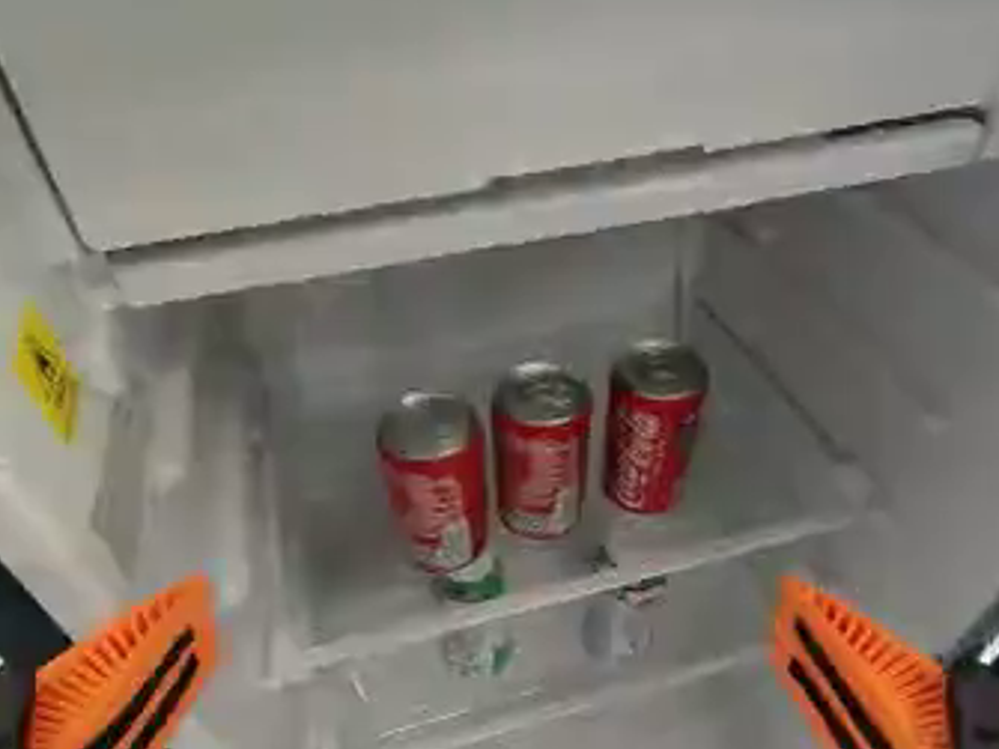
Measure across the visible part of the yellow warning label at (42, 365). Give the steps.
Actual span ≈ 3.1 cm
Opposite edges: (21, 326), (73, 423)
Apparent span = √((73 - 21)² + (423 - 326)²) = 110 px
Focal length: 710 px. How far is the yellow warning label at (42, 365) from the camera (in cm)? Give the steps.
Distance = focal length × actual span / apparent span = 710 × 3.1 / 110 = 20.0 cm
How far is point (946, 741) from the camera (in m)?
0.12
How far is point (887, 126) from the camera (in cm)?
28.1
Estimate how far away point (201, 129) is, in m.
0.20
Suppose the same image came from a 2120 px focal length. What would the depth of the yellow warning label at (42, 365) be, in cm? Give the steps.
Distance = focal length × actual span / apparent span = 2120 × 3.1 / 110 = 59.7 cm
